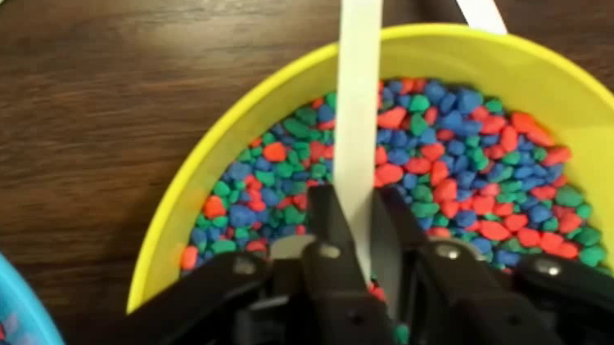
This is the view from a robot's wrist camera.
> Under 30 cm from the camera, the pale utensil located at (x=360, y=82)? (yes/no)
Yes.
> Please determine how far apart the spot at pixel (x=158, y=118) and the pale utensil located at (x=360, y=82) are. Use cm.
8.2
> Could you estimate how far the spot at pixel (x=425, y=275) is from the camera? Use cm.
12.4
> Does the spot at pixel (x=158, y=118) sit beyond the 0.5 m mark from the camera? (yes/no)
No.
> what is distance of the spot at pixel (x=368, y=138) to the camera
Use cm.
16.8
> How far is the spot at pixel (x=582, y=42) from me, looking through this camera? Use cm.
26.2
